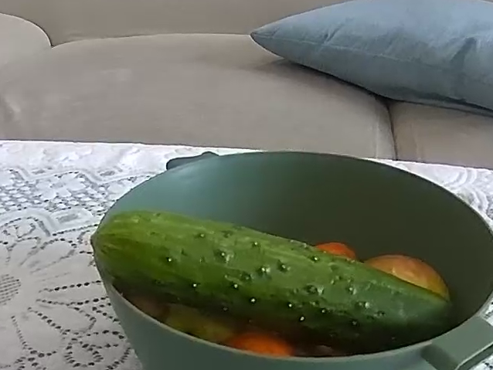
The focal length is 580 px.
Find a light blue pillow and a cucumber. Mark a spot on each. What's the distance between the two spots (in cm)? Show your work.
Light blue pillow: at (409, 47), depth: about 68.4 cm
Cucumber: at (277, 284), depth: about 22.6 cm
Gap across the image: about 35.8 cm
Depth gap = 68.4 - 22.6 = 45.8 cm
Straight-line distance = sqrt(gap across the image^2 + depth gap^2) = sqrt(35.8^2 + 45.8^2) = 58.1 cm
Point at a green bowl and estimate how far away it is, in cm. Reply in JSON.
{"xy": [375, 208], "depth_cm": 33.6}
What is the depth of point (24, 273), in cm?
39.4
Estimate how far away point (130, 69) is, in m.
0.86
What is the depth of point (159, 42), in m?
1.04
